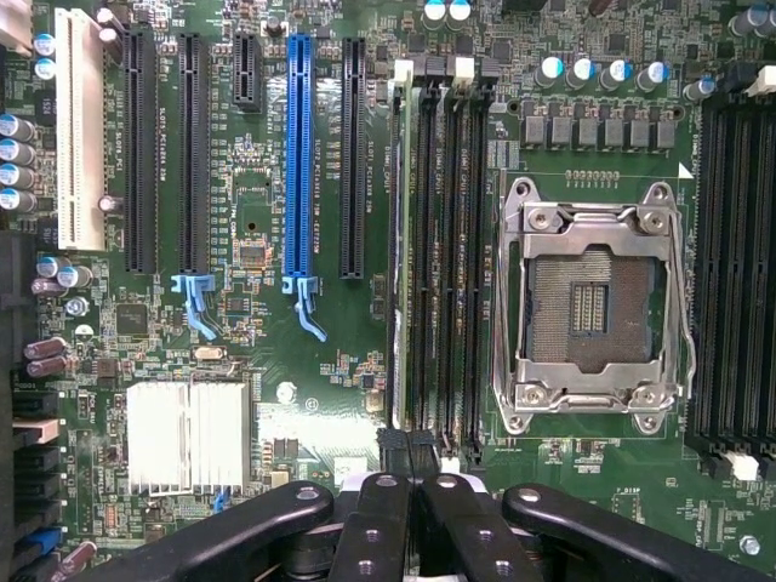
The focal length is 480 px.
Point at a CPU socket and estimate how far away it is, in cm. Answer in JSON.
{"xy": [588, 324], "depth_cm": 19.1}
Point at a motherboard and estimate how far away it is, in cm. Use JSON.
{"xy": [311, 227], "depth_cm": 18.5}
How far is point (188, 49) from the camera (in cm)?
17.5
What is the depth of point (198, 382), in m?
0.189
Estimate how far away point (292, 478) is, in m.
0.194
